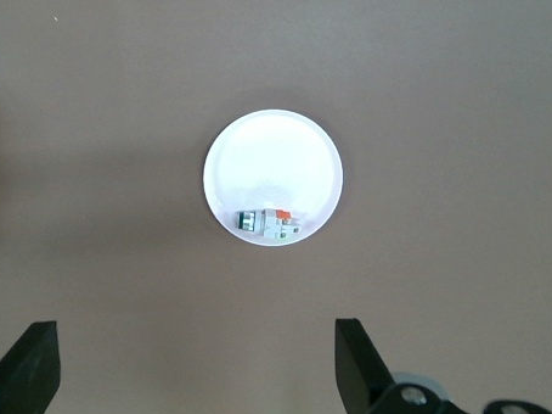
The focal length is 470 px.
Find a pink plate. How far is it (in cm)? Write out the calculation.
Pixel: (274, 162)
Endpoints: (203, 178), (343, 178)
Span in pixels = 343 - 203 = 140 px
True span ≈ 18.8 cm
Distance = focal length × true span / span in pixels = 470 × 18.8 / 140 = 63.1 cm
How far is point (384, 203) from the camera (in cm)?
64.5
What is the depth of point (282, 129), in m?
0.63
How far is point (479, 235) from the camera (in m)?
0.65
